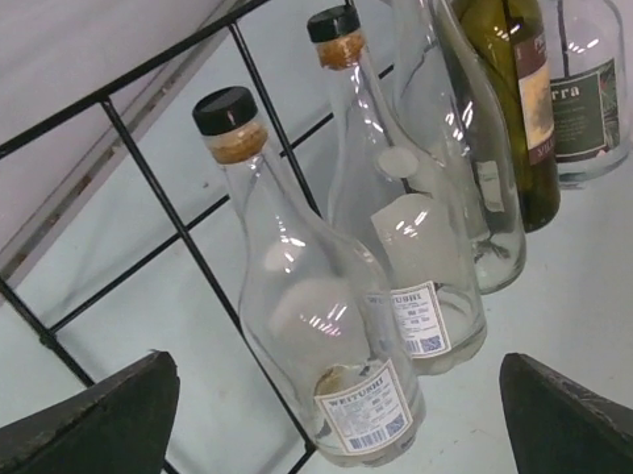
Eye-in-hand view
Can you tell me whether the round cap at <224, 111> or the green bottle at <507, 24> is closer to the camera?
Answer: the round cap
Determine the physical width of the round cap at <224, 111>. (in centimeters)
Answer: 2.7 cm
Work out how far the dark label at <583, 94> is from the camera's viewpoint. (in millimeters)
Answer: 473 mm
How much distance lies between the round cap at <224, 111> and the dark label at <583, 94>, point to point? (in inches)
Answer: 14.0 in
